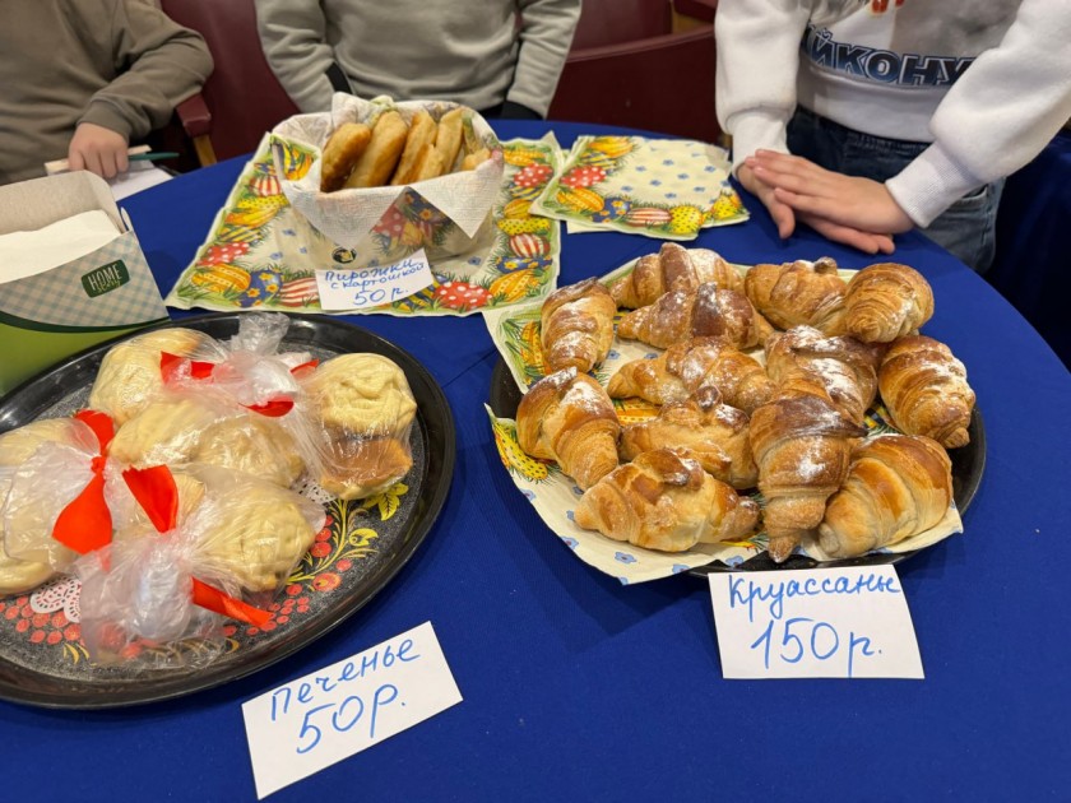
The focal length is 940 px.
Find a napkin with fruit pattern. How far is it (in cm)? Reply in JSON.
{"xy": [296, 250], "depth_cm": 97.2}
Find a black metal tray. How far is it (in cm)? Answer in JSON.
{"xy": [959, 460], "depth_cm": 65.2}
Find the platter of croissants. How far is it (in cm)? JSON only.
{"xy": [747, 408], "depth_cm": 67.8}
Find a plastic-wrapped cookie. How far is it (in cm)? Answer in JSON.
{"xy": [208, 439], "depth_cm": 65.1}
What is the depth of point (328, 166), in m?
0.868
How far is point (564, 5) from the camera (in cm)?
130.6
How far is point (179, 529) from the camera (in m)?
0.591
